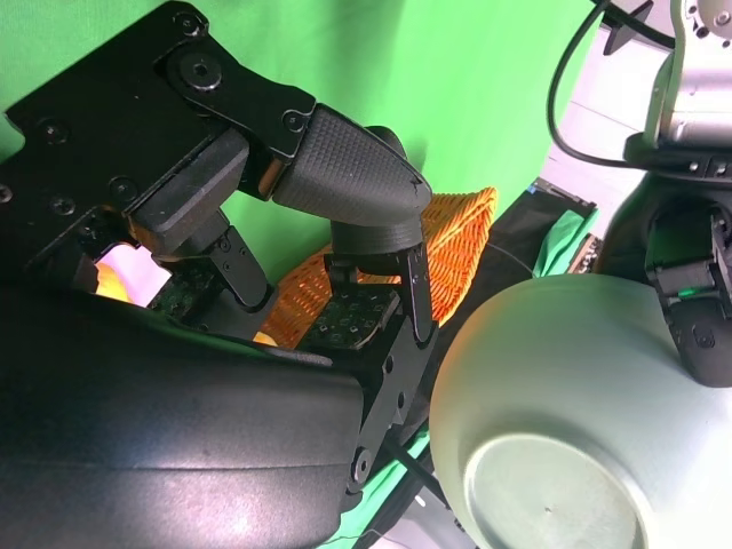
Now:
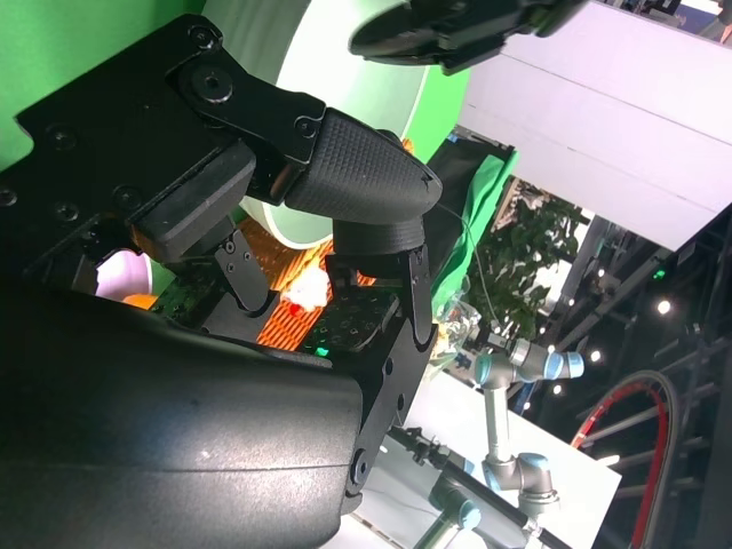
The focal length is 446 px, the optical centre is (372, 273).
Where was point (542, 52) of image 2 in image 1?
[633, 110]
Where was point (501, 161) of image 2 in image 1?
[580, 218]
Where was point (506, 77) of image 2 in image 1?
[591, 132]
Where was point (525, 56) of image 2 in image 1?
[614, 113]
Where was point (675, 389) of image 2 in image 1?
out of view
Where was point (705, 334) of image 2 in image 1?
out of view
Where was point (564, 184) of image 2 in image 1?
hidden
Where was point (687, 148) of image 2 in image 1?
out of view
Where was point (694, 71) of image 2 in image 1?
out of view
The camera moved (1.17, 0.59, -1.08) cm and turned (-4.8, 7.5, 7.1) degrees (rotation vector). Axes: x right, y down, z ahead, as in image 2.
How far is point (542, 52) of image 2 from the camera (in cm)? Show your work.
In image 1: (633, 110)
Lens distortion: small
Without the rotation = (633, 110) rotated by (4.8, -7.5, -7.1) degrees = (545, 51)
Shift in x = 545 - 542 = 3 px, too small to triangulate
Depth by eye: about 210.8 cm
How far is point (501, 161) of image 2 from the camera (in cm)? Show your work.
In image 1: (580, 218)
Lens distortion: small
Without the rotation = (580, 218) rotated by (4.8, -7.5, -7.1) degrees = (505, 162)
Shift in x = 505 - 501 = 4 px, too small to triangulate
Depth by eye: about 118.8 cm
